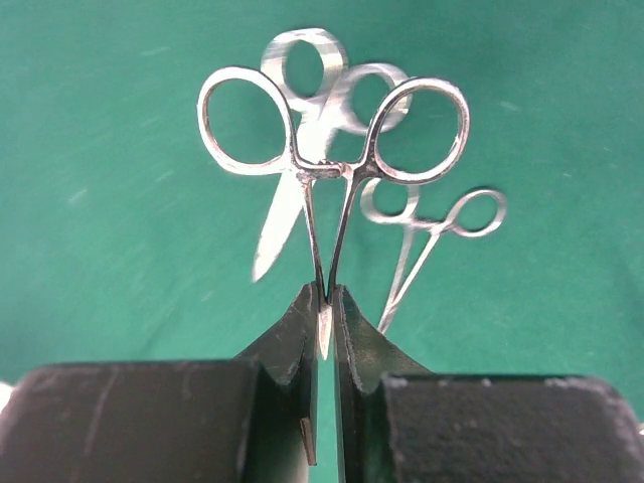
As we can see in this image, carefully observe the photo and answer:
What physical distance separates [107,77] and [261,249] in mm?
103

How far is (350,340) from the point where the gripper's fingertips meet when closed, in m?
0.057

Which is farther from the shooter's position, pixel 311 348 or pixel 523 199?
pixel 523 199

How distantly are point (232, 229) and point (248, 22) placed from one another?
0.321 feet

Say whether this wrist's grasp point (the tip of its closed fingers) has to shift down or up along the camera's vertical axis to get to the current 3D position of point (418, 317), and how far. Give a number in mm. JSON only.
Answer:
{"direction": "down", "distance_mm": 23}

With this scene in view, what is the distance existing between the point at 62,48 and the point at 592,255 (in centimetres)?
25.4

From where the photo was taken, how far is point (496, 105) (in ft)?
0.508

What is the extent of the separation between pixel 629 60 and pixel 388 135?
89 mm

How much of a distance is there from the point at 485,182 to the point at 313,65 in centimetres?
9.0

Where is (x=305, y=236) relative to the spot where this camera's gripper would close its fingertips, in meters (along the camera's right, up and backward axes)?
(-0.011, 0.023, -0.055)

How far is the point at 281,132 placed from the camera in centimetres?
17.0

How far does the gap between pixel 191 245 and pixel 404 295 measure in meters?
0.121

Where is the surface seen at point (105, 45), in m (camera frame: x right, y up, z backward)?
(-0.088, 0.079, -0.154)

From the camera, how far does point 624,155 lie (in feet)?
0.533

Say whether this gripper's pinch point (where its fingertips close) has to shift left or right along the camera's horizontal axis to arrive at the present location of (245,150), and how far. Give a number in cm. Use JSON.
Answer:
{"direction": "left", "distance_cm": 3.7}

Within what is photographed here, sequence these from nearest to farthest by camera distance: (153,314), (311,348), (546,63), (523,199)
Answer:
(311,348) < (546,63) < (523,199) < (153,314)

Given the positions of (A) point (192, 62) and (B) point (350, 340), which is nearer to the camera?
(B) point (350, 340)

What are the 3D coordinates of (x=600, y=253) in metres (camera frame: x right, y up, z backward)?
(0.134, -0.003, -0.194)

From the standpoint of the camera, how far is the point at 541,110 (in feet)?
0.506

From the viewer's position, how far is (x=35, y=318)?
0.268m

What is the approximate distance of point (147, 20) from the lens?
14.7 centimetres

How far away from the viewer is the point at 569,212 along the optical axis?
0.182 m

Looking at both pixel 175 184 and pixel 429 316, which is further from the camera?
pixel 429 316

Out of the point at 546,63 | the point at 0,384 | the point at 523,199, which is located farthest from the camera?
the point at 0,384

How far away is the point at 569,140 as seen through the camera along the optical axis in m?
0.161

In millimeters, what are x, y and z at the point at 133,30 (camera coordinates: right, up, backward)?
(-75, 83, -149)

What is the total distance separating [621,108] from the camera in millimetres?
151
